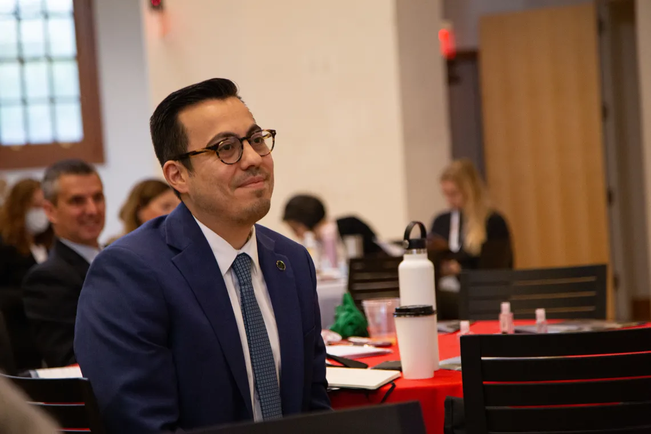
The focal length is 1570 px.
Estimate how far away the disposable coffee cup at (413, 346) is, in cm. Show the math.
Edges: (413, 305), (419, 379)
Real size ≈ 18.9 cm
Size in the image = √((419 − 413)² + (379 − 305)²) = 74 px
Distance = focal length × real size / size in the image = 1570 × 18.9 / 74 = 401.0 cm
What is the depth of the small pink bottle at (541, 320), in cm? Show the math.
Edges: (539, 308), (542, 333)
Real size ≈ 7.8 cm
Size in the image = √((542 − 539)² + (333 − 308)²) = 25 px
Distance = focal length × real size / size in the image = 1570 × 7.8 / 25 = 489.8 cm
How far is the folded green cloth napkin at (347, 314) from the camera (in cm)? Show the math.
Edges: (346, 292), (346, 337)
Real size ≈ 15.7 cm
Size in the image = 337 − 292 = 45 px
Distance = focal length × real size / size in the image = 1570 × 15.7 / 45 = 547.8 cm
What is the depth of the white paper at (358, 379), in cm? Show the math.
Edges: (325, 373), (400, 376)
Real size ≈ 18.7 cm
Size in the image = √((400 − 325)² + (376 − 373)²) = 75 px
Distance = focal length × real size / size in the image = 1570 × 18.7 / 75 = 391.5 cm
